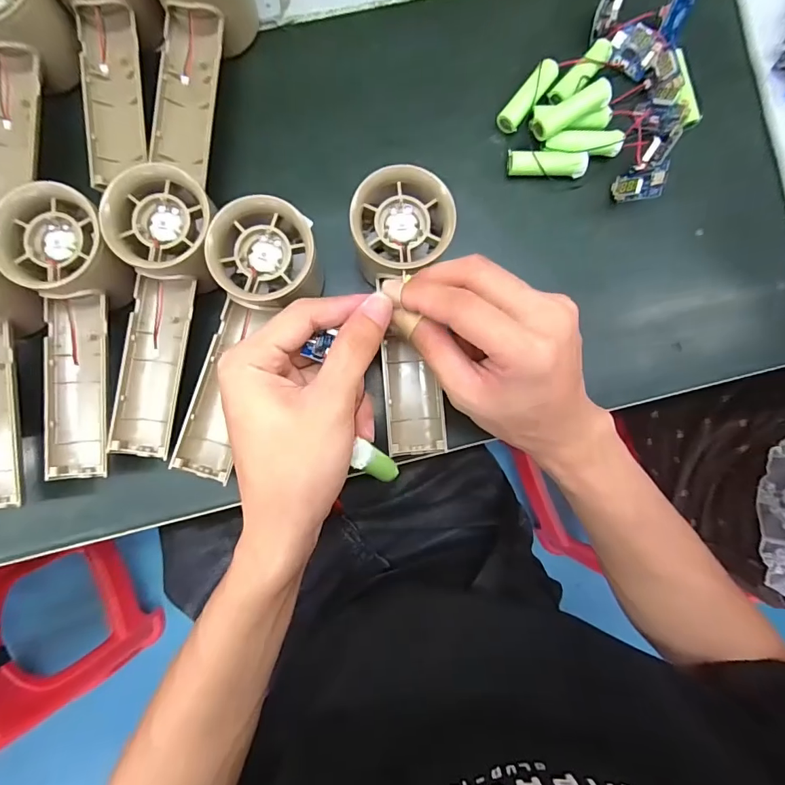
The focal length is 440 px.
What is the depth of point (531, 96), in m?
0.286
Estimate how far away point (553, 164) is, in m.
0.282
